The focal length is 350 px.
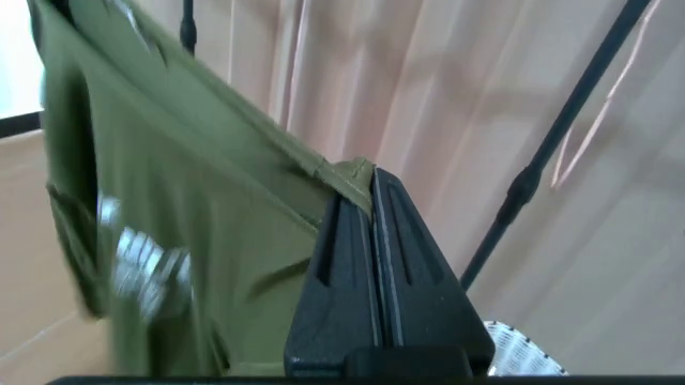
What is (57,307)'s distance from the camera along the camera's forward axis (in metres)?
1.021

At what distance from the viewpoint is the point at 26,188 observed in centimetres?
133.9

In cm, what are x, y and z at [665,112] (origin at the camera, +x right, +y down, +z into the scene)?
(62.2, -15.8, 64.8)

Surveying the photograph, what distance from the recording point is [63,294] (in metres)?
1.053

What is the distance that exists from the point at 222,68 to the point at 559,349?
4.192ft

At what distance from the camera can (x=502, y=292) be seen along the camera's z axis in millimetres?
1008

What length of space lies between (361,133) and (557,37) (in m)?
0.453

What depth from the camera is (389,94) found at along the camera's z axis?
82.6 cm

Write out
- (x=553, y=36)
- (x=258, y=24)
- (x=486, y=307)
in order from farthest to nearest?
(x=486, y=307)
(x=258, y=24)
(x=553, y=36)

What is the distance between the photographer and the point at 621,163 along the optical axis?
28.29 inches

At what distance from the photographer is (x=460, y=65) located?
73.3 centimetres

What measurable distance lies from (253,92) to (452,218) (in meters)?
0.646

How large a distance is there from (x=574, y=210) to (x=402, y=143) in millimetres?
433

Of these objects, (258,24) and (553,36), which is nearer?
(553,36)

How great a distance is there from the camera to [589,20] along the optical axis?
2.001 feet

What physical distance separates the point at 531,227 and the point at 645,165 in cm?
26.5

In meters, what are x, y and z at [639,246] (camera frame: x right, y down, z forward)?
(0.701, 0.119, 0.794)

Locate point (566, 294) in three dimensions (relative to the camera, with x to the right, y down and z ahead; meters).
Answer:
(0.623, 0.272, 0.936)

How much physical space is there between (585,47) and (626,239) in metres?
0.463

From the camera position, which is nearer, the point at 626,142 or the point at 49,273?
the point at 626,142

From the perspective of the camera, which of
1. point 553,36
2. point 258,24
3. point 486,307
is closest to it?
point 553,36

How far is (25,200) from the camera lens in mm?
1294
